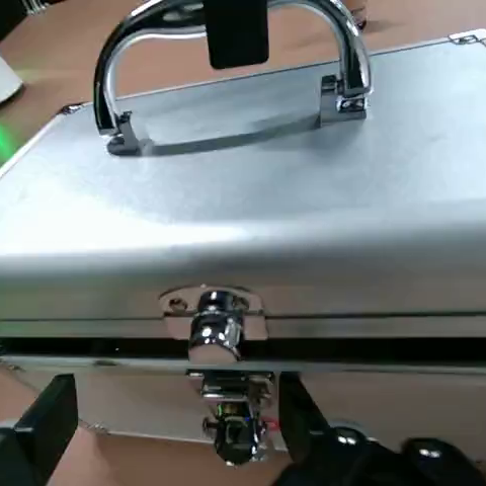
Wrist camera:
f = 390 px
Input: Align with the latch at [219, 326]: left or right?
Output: Right
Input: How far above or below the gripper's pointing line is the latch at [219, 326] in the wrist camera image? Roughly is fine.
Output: 0.04 m up
